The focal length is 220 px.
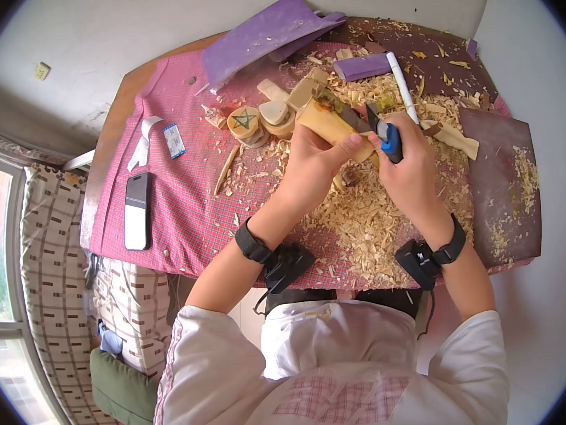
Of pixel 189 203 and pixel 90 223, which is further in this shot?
pixel 90 223

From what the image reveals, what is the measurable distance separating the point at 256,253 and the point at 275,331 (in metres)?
0.271

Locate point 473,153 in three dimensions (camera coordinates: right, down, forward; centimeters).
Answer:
(30.5, -9.4, 23.7)

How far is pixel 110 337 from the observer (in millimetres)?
740

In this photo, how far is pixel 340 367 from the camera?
0.765 feet

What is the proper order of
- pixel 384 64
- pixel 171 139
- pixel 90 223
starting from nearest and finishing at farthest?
pixel 384 64, pixel 171 139, pixel 90 223

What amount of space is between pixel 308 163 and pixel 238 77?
0.958 feet

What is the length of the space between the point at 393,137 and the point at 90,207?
2.200ft

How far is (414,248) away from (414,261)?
17 millimetres

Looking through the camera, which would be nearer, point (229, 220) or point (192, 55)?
point (229, 220)

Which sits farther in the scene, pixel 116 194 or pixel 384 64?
pixel 116 194

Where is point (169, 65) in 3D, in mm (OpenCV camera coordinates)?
(-308, -396, 431)

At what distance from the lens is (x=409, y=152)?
6.97 inches

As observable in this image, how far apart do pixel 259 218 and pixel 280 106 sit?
166 mm

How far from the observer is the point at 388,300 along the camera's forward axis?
1.353 feet

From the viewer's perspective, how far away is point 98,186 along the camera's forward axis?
1.373ft

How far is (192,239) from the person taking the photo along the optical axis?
1.056 ft

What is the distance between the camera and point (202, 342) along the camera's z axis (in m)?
0.213

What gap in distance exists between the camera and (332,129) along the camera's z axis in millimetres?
210

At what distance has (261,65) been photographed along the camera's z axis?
14.07 inches

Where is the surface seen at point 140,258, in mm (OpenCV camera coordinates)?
(-273, 88, 348)

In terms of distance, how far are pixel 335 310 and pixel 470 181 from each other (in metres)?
0.359

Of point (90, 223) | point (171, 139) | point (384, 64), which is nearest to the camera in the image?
point (384, 64)
